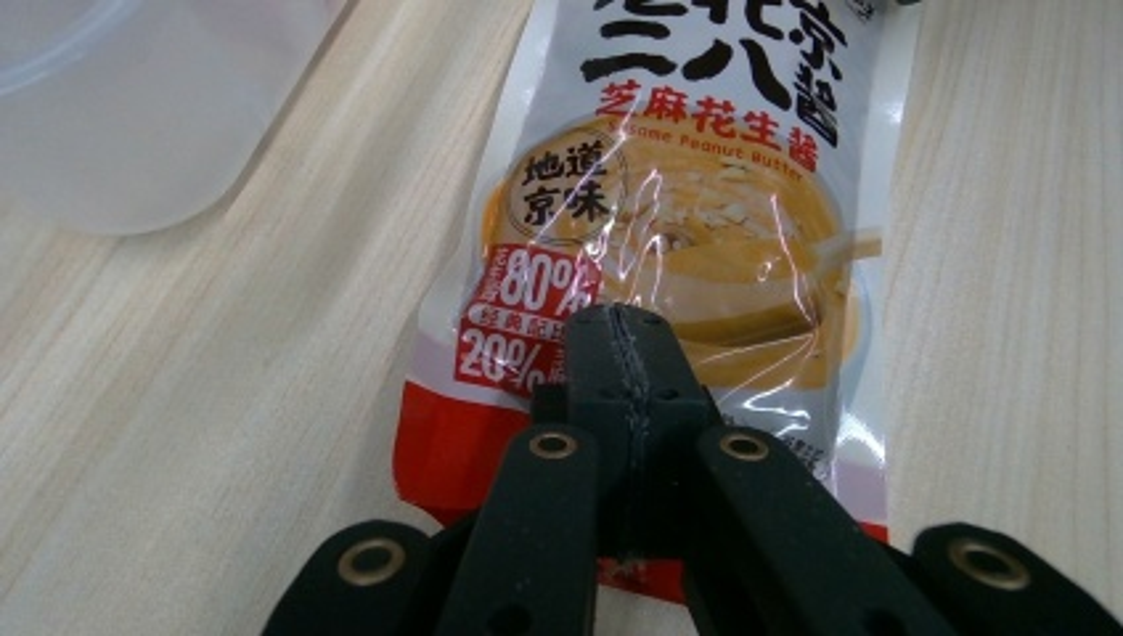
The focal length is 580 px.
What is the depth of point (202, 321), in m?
0.110
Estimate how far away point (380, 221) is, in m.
0.120
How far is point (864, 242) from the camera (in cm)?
12.8
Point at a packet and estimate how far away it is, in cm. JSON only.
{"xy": [679, 194], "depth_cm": 10.5}
